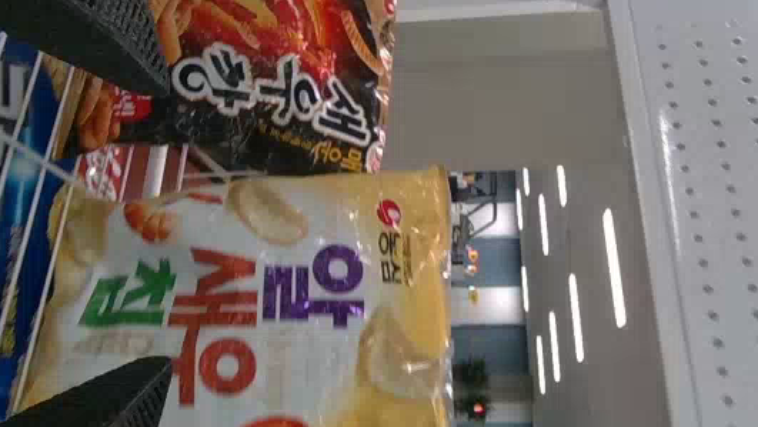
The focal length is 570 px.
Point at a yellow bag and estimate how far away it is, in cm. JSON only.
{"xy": [269, 327], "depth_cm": 28.4}
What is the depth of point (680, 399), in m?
0.31
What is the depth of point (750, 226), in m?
0.34
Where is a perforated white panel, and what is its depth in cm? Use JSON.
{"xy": [740, 170], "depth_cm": 35.2}
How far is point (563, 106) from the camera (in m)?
2.02
